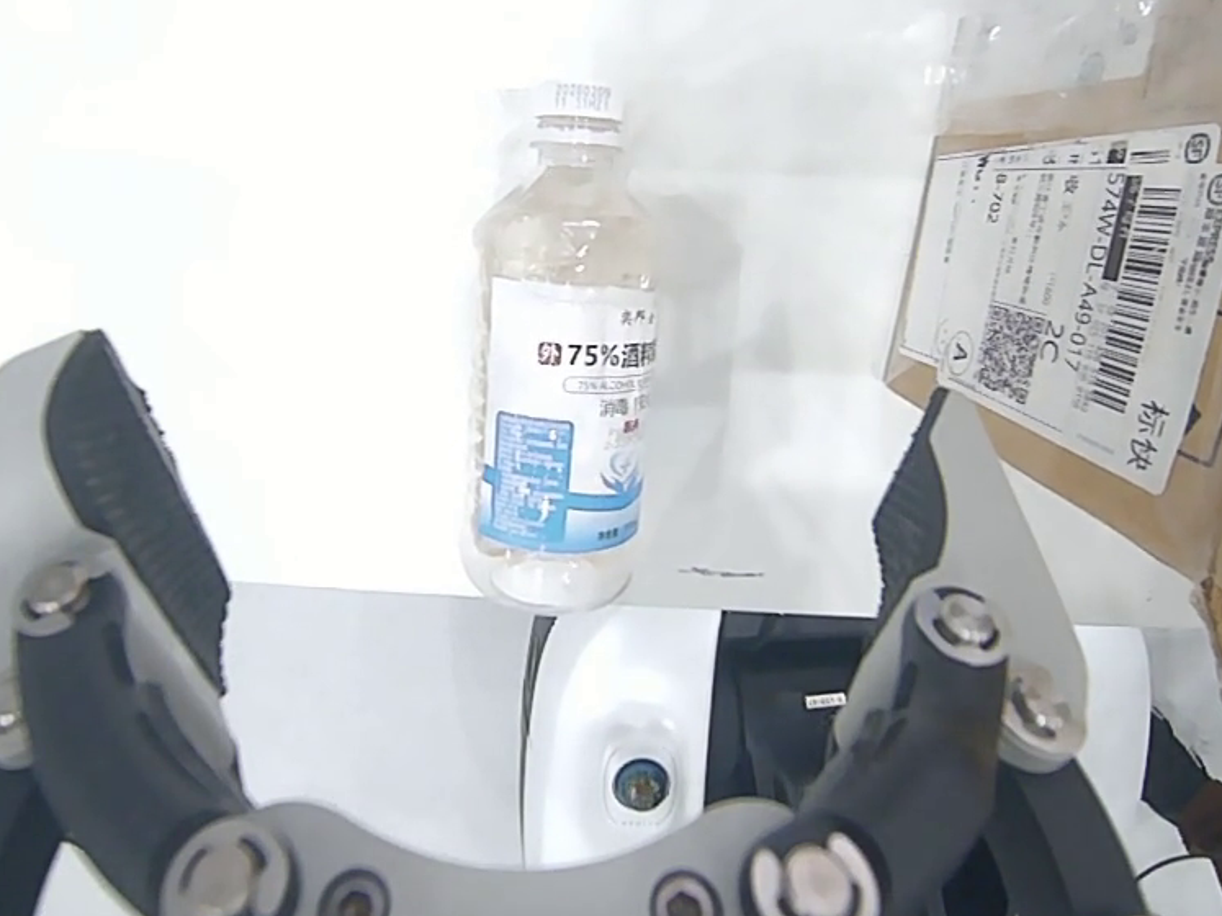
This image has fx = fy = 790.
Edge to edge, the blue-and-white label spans 2 inches.
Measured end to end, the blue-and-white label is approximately 3 inches.
